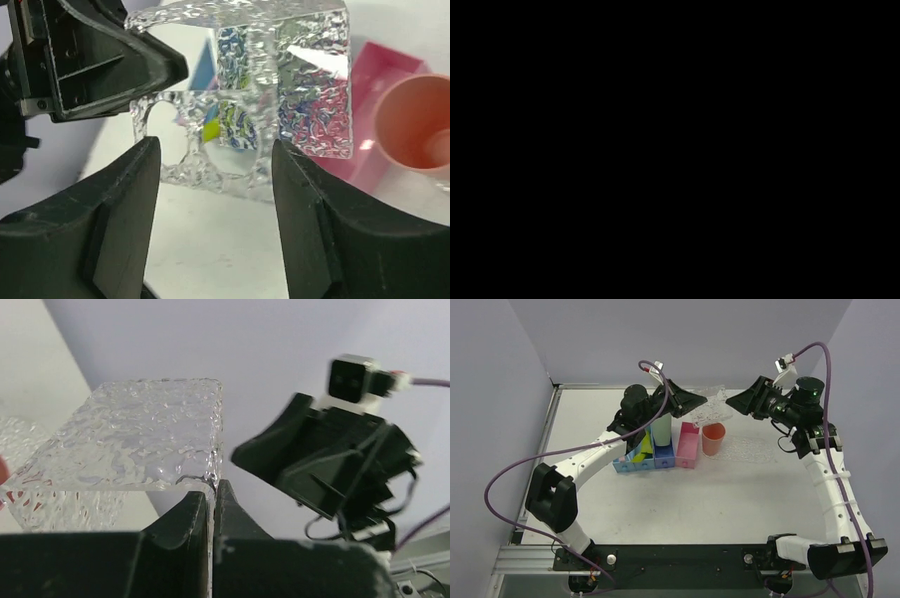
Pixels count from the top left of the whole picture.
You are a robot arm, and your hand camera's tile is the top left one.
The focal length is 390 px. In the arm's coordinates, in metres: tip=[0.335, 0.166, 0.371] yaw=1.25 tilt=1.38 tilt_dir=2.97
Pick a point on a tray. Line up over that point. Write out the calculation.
Tray: at (254, 70)
Going straight down, the gripper lands at: (437, 236)
Error right in the picture ~ 0.003 m
Error up in the picture ~ 0.045 m
Picture right, in the arm's axes = (cos(yaw), sin(yaw)) = (cos(1.25), sin(1.25)) = (0.315, 0.949)
Picture up, in the arm's axes = (-sin(yaw), cos(yaw)) = (-0.949, 0.315)
Move = error right * picture right + error up * picture up = 0.003 * (0.315, 0.949) + 0.045 * (-0.949, 0.315) = (-0.042, 0.017) m
Goal = tip + move = (0.335, 0.166) + (-0.042, 0.017) = (0.293, 0.183) m
Length of the move = sqrt((-0.042)**2 + 0.017**2) = 0.045 m
Lined up to begin with (within 0.02 m)? 0.045 >= 0.02, so no
